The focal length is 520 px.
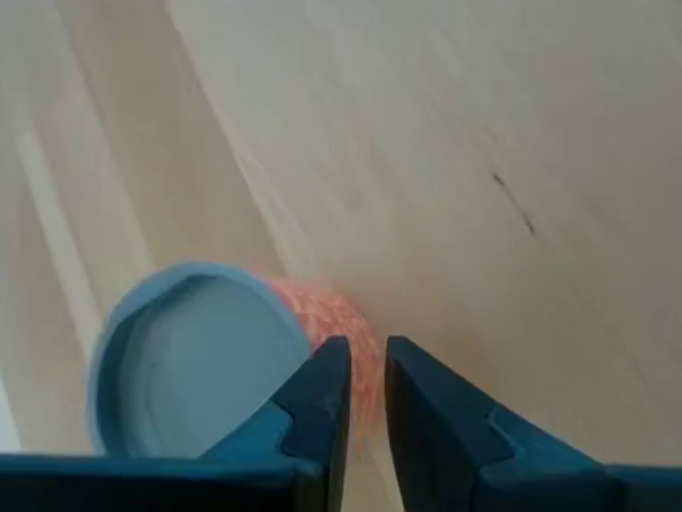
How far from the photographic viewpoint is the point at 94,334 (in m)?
0.20

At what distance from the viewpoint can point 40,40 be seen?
0.23m

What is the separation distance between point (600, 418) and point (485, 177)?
7.5 cm

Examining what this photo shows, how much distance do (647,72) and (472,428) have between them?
12.9 centimetres

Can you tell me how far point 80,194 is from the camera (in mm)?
213

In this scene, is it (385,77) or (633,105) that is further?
(385,77)

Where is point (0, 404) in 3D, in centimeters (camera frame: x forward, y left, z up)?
(21.5, 14.9, -6.5)

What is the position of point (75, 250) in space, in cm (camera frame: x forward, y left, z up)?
(21.0, 11.1, 0.2)

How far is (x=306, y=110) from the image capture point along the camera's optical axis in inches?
7.15

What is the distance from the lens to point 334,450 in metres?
0.06

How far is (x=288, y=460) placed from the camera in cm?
5.7

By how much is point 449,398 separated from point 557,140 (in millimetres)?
106

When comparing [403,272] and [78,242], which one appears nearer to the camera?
[403,272]

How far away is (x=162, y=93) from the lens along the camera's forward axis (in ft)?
0.67

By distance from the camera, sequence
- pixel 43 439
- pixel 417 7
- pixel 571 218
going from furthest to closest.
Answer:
pixel 43 439 → pixel 417 7 → pixel 571 218

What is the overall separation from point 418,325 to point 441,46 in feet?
0.29

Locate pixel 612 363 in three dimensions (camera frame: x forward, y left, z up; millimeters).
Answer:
(142, -74, -29)

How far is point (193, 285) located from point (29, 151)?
149 mm

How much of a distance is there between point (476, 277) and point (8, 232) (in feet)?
0.67

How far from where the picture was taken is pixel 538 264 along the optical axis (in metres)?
0.15

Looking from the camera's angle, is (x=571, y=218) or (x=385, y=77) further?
(x=385, y=77)

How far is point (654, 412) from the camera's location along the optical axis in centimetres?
13.8

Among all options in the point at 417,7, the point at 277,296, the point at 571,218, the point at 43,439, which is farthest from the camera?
the point at 43,439
